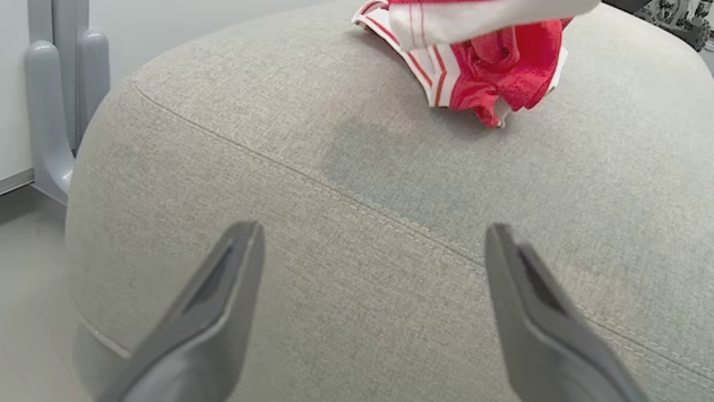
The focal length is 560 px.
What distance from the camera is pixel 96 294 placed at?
1.435 feet

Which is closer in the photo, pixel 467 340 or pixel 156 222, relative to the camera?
pixel 467 340

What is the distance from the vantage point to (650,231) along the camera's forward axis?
1.151ft

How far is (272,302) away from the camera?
355 millimetres

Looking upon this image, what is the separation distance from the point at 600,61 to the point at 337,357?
48.2cm

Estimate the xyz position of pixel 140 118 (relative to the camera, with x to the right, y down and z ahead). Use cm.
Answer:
(-15.0, -5.8, 38.4)

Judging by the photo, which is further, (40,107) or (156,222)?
(40,107)

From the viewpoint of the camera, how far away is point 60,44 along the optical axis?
0.63m

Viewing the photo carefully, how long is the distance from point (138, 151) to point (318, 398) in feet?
0.68

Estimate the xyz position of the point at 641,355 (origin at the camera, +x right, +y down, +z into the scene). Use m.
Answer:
(0.156, 0.085, 0.299)

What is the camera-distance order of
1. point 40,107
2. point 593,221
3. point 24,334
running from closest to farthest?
point 593,221 → point 24,334 → point 40,107

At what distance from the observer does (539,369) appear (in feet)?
0.26

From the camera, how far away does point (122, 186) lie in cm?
38.5

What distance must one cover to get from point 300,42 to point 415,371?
0.919 ft

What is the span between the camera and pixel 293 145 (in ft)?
1.19

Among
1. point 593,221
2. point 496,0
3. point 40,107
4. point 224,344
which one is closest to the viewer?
point 224,344

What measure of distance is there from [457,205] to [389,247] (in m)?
0.05

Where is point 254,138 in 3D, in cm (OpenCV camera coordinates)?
(-6.7, -4.1, 36.5)

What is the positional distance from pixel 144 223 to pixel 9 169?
0.37 meters

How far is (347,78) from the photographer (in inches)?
16.44

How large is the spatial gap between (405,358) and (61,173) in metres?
0.53

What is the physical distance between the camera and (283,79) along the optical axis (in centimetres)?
40.4

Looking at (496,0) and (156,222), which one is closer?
(496,0)
